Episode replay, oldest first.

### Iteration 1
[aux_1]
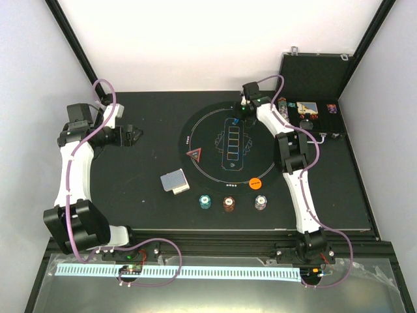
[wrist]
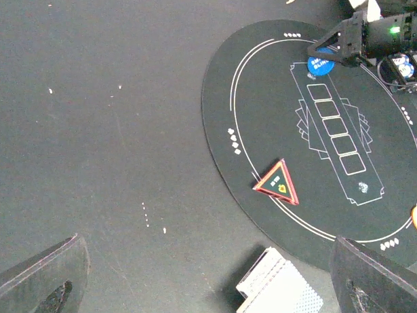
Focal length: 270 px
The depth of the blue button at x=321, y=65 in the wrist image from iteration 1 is 19.2 inches.

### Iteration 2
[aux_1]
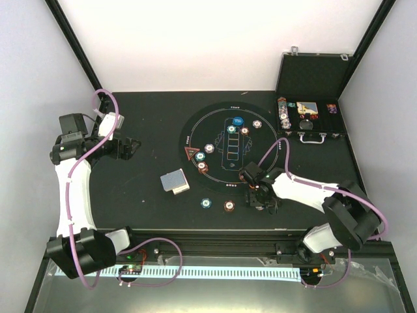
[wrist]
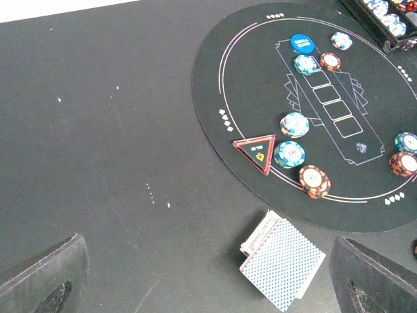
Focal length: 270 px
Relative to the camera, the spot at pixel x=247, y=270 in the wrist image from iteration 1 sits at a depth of 12.8 inches.
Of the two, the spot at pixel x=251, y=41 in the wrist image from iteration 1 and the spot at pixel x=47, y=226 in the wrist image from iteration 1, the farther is the spot at pixel x=251, y=41 in the wrist image from iteration 1.

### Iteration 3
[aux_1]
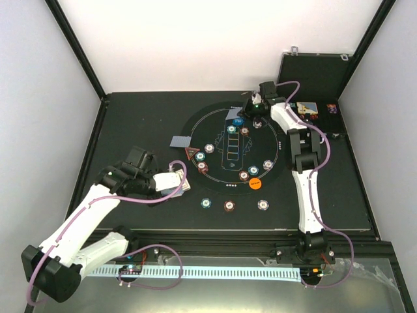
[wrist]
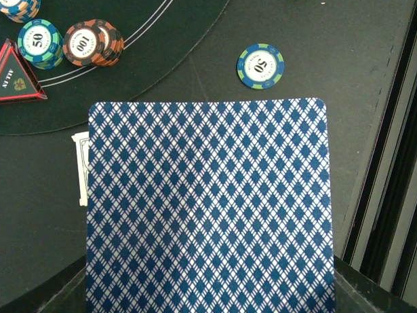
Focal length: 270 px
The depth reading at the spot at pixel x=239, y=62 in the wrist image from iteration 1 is 17.9 inches.
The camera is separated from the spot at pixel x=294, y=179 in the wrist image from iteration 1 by 15.6 inches.
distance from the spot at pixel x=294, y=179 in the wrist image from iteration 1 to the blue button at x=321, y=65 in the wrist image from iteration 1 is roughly 9.2 inches
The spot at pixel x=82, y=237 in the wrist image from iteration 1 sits 11.2 inches from the camera.
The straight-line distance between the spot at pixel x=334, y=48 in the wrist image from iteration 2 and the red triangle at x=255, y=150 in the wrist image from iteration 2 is 12.2 inches.
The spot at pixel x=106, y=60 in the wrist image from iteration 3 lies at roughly 9.4 inches from the camera.
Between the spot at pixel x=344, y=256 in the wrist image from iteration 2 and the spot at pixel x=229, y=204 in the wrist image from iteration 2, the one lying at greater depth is the spot at pixel x=229, y=204 in the wrist image from iteration 2.
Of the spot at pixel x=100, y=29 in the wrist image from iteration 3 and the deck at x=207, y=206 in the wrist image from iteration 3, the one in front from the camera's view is the deck at x=207, y=206 in the wrist image from iteration 3.
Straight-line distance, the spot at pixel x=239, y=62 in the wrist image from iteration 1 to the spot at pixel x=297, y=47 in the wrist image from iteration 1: 5.7 inches.
